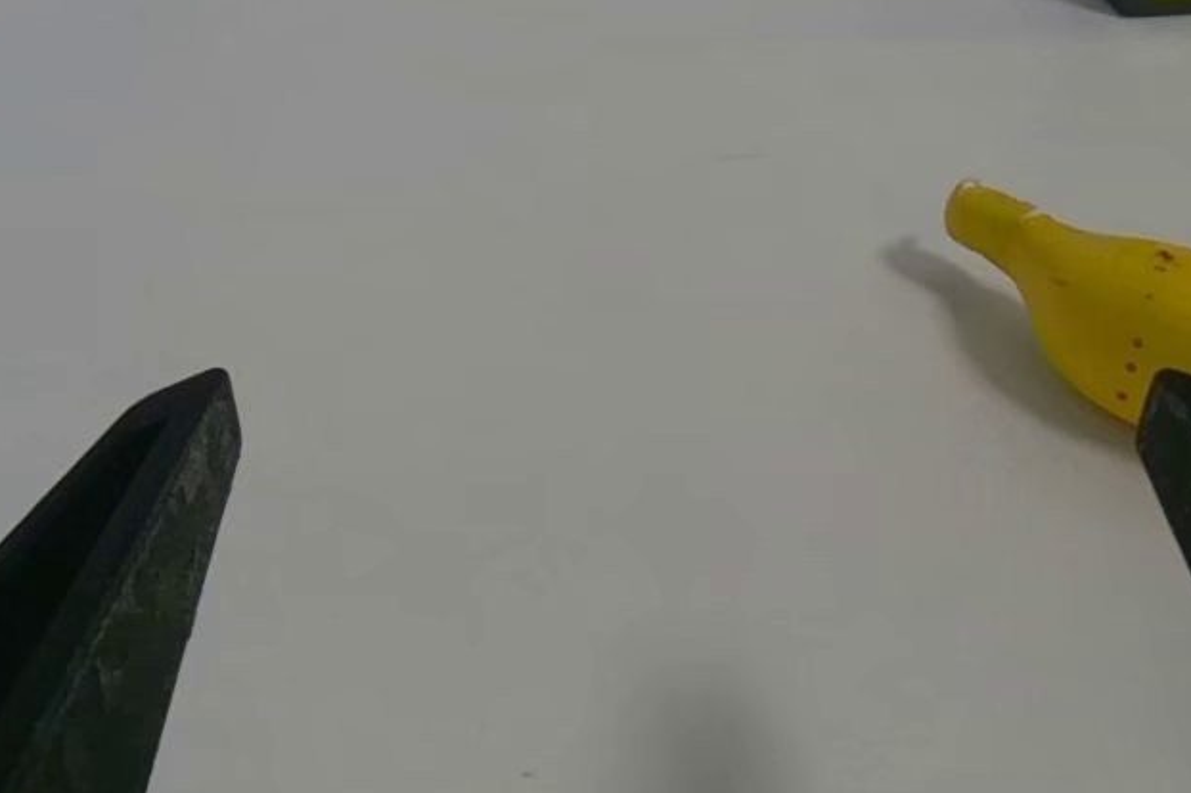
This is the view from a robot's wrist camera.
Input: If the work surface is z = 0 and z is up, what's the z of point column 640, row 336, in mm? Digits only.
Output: 0
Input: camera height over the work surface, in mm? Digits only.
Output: 177
